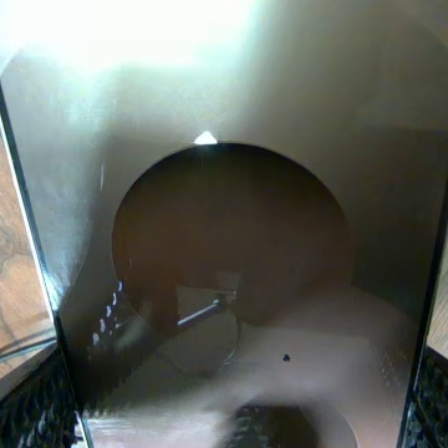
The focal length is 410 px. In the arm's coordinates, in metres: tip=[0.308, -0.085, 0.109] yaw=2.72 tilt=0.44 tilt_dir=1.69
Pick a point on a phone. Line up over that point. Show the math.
Phone: at (237, 130)
Going straight down, the gripper lands at: (245, 367)
Offset right in the picture ≈ 0.003 m
Offset up in the picture ≈ 0.049 m
Picture right, in the arm's axes = (cos(yaw), sin(yaw)) = (cos(2.72), sin(2.72)) = (-0.912, 0.409)
Picture up, in the arm's axes = (-sin(yaw), cos(yaw)) = (-0.409, -0.912)
Move = offset right * picture right + offset up * picture up = 0.003 * (-0.912, 0.409) + 0.049 * (-0.409, -0.912) = (-0.023, -0.043) m
New position = tip + move = (0.308, -0.085) + (-0.023, -0.043) = (0.285, -0.128) m
Length of the move = sqrt((-0.023)^2 + (-0.043)^2) = 0.049 m
Lined up before moving (within 0.02 m)? 0.049 >= 0.02, so no
